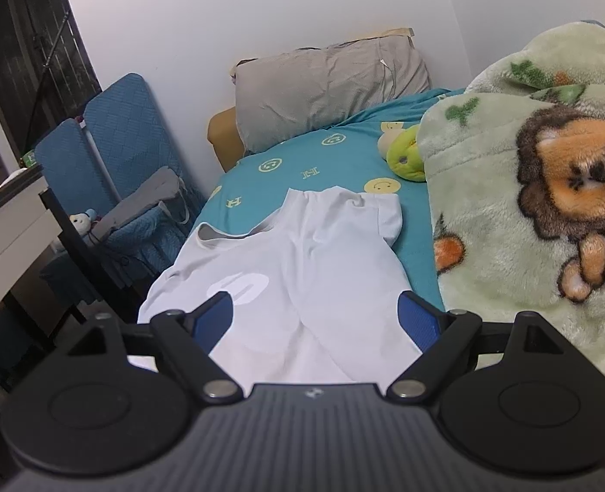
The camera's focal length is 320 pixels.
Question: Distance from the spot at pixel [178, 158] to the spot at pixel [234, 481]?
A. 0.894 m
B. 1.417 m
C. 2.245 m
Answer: B.

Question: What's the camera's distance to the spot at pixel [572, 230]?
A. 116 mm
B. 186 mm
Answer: B.

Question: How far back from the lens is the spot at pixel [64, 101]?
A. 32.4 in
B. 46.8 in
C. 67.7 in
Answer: B.

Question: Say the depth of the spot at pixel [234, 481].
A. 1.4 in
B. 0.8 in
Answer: A.

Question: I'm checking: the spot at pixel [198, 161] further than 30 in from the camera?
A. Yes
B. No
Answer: A.

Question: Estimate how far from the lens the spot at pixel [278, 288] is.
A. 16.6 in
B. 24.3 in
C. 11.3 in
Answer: A.

